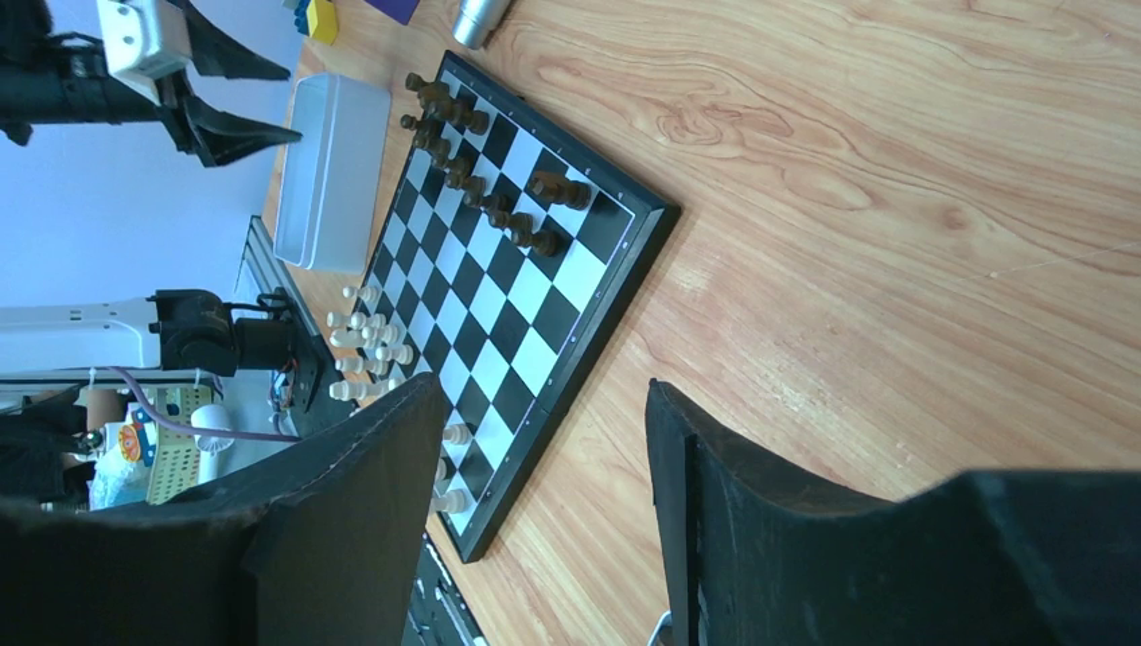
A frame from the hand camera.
As for the chessboard and the white bin, the farther away is the white bin.
A ruler laid along the white bin would read about 18.9 centimetres.
